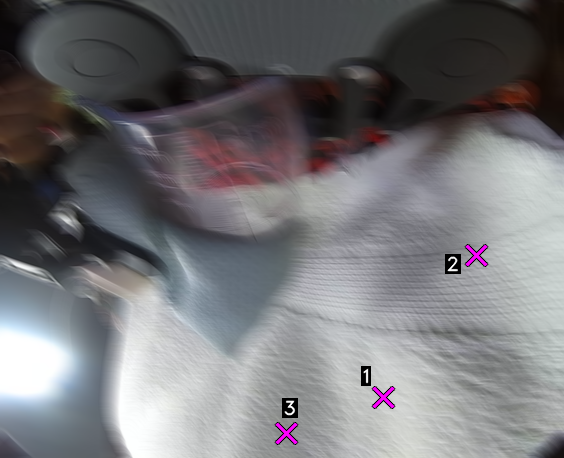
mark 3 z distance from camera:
136 mm
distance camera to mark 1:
113 mm
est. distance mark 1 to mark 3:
76 mm
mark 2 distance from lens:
95 mm
